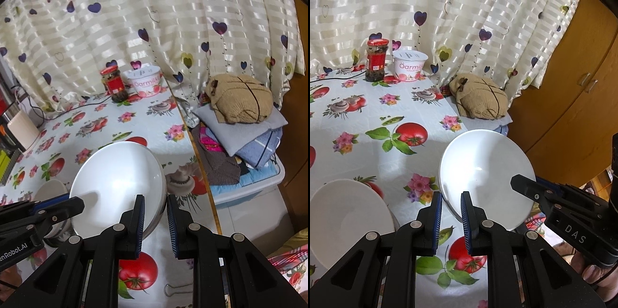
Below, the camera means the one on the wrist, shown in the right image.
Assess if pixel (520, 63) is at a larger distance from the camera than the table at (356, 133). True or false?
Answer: True
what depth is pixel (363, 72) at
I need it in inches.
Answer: Around 14.4 in
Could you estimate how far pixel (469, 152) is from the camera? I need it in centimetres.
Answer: Around 16.8 cm
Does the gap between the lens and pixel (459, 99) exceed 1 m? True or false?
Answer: False
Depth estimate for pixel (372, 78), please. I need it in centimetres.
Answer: Around 33.4 cm
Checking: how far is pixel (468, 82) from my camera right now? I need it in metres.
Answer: Around 0.589 m
